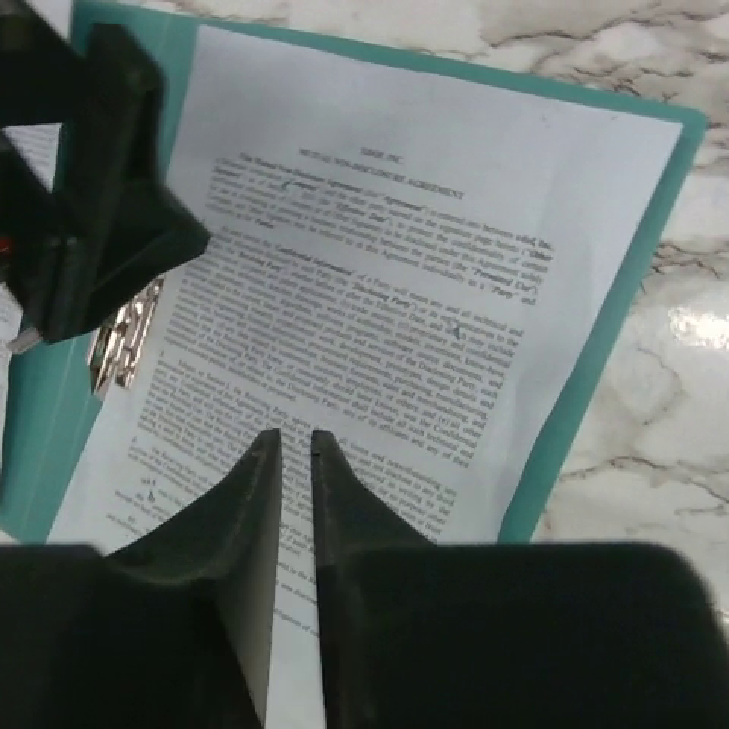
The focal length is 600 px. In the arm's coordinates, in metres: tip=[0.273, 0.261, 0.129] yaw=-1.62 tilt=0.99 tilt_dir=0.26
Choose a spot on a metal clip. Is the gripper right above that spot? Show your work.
Metal clip: at (119, 340)
Going straight down, the gripper lands at: (416, 425)
Offset right in the picture ≈ -0.158 m
Offset up in the picture ≈ 0.043 m
Picture right, in the arm's axes = (cos(yaw), sin(yaw)) = (cos(-1.62), sin(-1.62)) = (-0.049, -0.999)
Picture up, in the arm's axes = (-sin(yaw), cos(yaw)) = (0.999, -0.049)
Move = offset right × picture right + offset up × picture up = -0.158 × (-0.049, -0.999) + 0.043 × (0.999, -0.049) = (0.051, 0.156) m
Goal = tip + move = (0.273, 0.261) + (0.051, 0.156) = (0.324, 0.417) m
Length of the move = √(0.051² + 0.156²) = 0.164 m
Lined up (within 0.02 m)? 0.164 ≥ 0.02, so no
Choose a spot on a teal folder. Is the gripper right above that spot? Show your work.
Teal folder: at (53, 409)
Going straight down, the gripper lands at: (416, 425)
Offset right in the picture ≈ -0.212 m
Offset up in the picture ≈ 0.008 m
Picture right, in the arm's axes = (cos(yaw), sin(yaw)) = (cos(-1.62), sin(-1.62)) = (-0.049, -0.999)
Picture up, in the arm's axes = (-sin(yaw), cos(yaw)) = (0.999, -0.049)
Move = offset right × picture right + offset up × picture up = -0.212 × (-0.049, -0.999) + 0.008 × (0.999, -0.049) = (0.018, 0.211) m
Goal = tip + move = (0.273, 0.261) + (0.018, 0.211) = (0.291, 0.472) m
Length of the move = √(0.018² + 0.211²) = 0.212 m
Lined up (within 0.02 m)? 0.212 ≥ 0.02, so no
